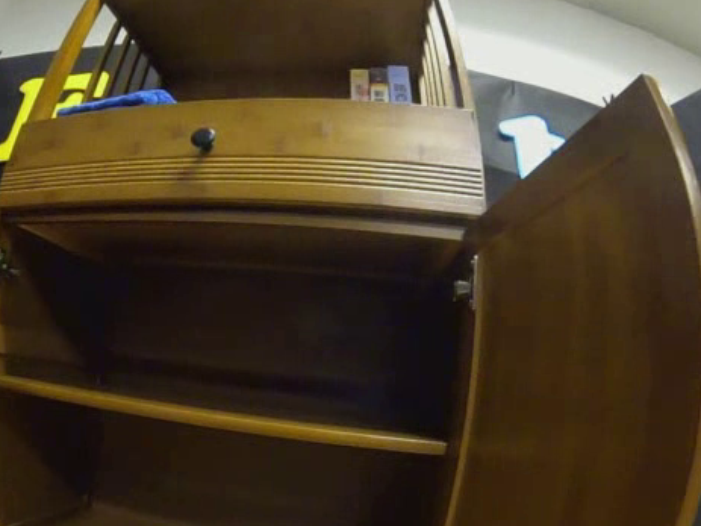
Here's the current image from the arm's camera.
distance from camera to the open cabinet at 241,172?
493 millimetres

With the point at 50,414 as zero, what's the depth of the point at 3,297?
-100 millimetres

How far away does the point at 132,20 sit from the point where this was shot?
796 millimetres

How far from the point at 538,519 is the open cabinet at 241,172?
438 millimetres

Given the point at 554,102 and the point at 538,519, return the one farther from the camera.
The point at 554,102

